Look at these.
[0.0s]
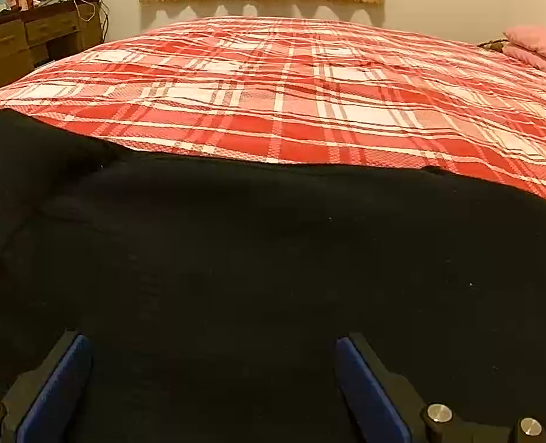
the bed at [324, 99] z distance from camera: 33.2 cm
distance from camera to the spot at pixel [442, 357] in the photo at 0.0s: 10.6 cm
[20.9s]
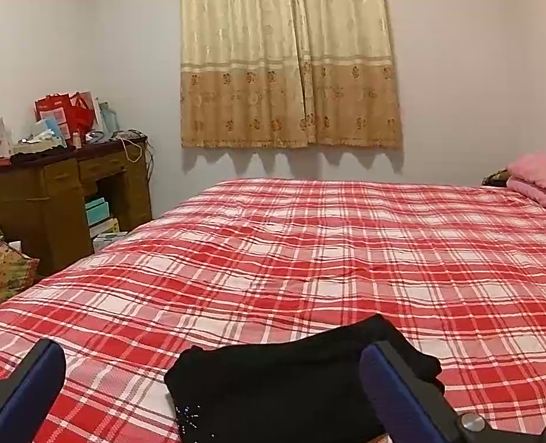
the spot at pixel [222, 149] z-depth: 257.7 cm
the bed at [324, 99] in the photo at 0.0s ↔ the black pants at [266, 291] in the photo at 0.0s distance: 26.0 cm
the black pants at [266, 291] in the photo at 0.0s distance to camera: 12.0 cm
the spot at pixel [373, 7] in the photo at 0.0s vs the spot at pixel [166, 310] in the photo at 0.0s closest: the spot at pixel [166, 310] in the photo at 0.0s
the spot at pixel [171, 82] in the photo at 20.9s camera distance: 249.3 cm
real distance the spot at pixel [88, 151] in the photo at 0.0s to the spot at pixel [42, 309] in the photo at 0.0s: 8.7 cm
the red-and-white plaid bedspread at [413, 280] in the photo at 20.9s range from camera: 64.5 cm
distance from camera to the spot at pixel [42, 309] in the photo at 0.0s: 9.8 cm
